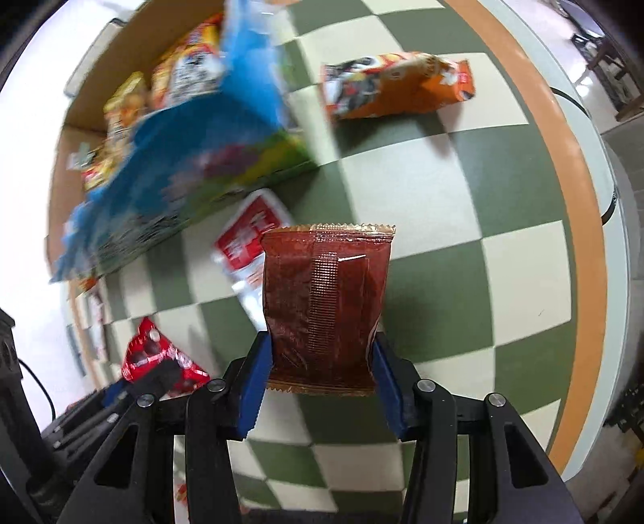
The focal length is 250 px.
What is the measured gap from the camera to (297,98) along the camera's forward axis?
0.150 meters

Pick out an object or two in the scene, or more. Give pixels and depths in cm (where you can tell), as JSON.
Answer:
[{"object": "orange bag", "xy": [398, 85]}, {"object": "red packet", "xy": [159, 356]}, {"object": "dark brown foil packet", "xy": [326, 298], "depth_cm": 9.5}]

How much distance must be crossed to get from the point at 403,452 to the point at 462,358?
0.287ft

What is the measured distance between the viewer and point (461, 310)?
0.415 feet

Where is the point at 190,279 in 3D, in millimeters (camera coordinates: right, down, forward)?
(-109, 5, 187)

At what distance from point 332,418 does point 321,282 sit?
12.1 cm

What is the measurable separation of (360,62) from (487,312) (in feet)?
0.601

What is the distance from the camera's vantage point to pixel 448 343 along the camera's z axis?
5.13 inches

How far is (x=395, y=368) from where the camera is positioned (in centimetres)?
7.9

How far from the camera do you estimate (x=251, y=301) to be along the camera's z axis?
169mm

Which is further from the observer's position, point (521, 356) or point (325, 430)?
point (325, 430)

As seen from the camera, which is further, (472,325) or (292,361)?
(472,325)

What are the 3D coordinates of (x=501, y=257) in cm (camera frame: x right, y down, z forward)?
(10.4, -0.9, 11.6)

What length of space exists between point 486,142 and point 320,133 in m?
0.109

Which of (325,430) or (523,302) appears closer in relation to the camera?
(523,302)

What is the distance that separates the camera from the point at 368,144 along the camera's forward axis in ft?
0.449

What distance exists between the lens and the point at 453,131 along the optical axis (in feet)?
0.391

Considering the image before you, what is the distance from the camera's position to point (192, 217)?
17.1cm
